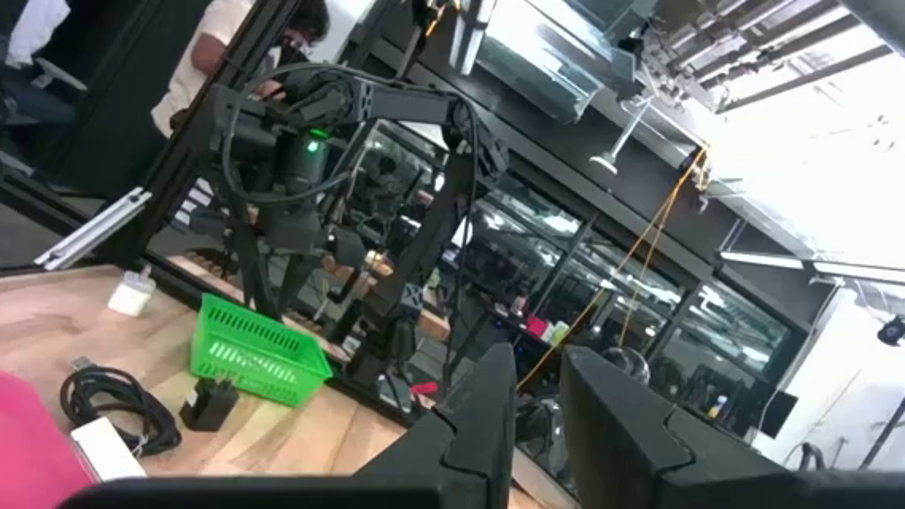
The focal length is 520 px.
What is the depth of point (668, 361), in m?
4.346
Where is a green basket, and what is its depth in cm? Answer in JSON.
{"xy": [252, 350], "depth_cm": 55.5}
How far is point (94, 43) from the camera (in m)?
3.045
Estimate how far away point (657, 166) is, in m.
4.356
